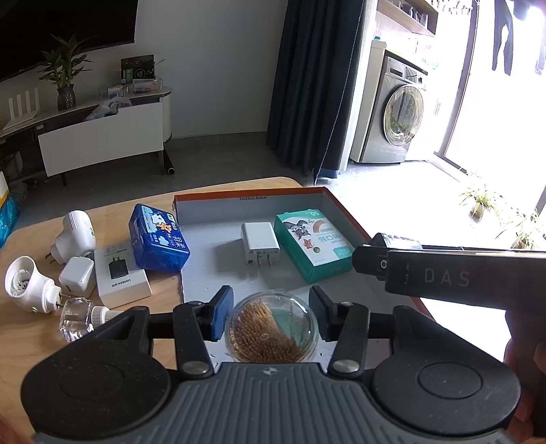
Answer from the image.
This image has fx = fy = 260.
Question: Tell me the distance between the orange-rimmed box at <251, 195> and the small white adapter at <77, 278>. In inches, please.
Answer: 9.3

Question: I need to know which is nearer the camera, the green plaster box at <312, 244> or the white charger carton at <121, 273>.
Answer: white charger carton

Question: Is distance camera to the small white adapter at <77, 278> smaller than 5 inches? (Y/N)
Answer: N

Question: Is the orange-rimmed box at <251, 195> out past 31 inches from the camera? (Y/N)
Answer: N

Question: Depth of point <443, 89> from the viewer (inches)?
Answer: 61.3

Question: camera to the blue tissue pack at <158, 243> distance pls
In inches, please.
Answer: 9.1

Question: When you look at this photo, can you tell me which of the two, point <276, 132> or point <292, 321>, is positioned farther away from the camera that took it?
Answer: point <276, 132>

